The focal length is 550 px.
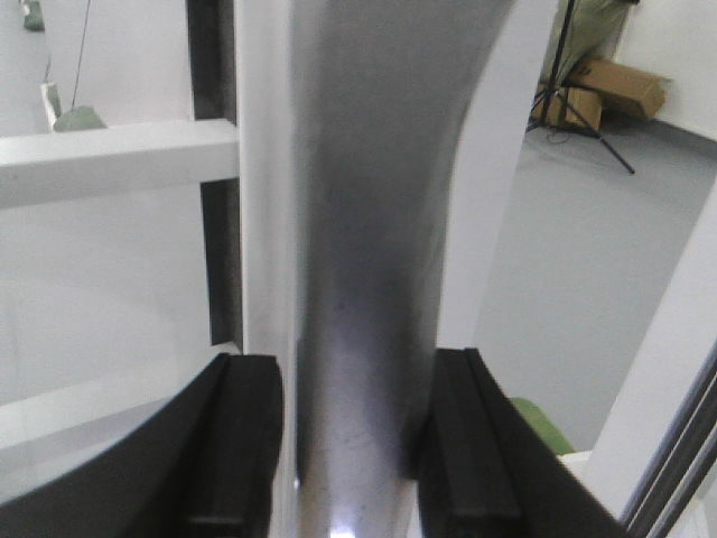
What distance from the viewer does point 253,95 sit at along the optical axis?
0.584ft

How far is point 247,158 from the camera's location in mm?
189

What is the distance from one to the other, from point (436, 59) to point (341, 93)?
13 mm

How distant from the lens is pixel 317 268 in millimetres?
92

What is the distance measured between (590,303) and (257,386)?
1.845m

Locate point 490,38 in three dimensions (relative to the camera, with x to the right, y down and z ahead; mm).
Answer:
(20, -28, 77)

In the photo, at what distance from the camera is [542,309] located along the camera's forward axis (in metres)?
1.725

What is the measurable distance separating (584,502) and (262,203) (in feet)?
0.522

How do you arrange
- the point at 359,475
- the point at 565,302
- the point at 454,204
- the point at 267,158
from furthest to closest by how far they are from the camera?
the point at 565,302
the point at 454,204
the point at 267,158
the point at 359,475

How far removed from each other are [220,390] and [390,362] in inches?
1.16

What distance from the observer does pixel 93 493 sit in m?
0.067

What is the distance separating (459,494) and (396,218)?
40 millimetres

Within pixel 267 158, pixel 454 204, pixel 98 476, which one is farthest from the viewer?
pixel 454 204

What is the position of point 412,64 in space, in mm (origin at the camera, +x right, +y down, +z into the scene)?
(9, -24, 75)

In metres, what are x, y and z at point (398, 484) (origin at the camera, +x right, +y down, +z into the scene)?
(0.010, 0.045, 0.104)

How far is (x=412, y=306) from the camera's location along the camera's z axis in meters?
0.095

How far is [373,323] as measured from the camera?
0.095 meters

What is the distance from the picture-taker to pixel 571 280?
73.20 inches

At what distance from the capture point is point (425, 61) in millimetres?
75

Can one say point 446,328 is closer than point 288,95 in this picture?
No

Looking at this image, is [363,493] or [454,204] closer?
[363,493]
